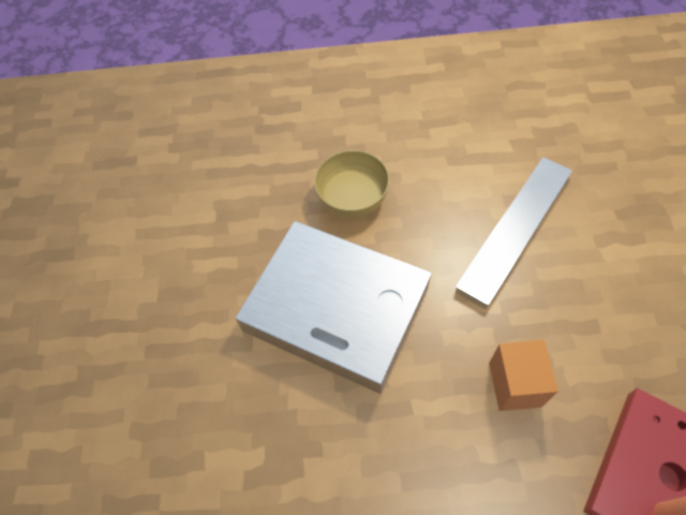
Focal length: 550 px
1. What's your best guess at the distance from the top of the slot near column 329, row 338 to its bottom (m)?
0.014
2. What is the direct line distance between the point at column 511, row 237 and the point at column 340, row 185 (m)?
0.180
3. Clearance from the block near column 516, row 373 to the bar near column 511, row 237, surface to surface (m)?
0.050
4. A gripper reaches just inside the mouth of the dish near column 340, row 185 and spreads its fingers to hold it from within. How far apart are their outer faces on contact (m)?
0.072
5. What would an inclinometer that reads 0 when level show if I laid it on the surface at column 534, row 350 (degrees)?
0
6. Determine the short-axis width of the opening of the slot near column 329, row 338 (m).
0.010
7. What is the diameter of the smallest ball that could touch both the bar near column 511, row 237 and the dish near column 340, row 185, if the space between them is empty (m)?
0.106
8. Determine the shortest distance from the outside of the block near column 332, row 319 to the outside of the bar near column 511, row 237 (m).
0.025
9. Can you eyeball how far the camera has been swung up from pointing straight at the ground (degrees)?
30
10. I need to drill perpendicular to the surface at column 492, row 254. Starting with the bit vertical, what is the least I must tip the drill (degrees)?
0
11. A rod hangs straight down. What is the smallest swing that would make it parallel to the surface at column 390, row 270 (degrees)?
90
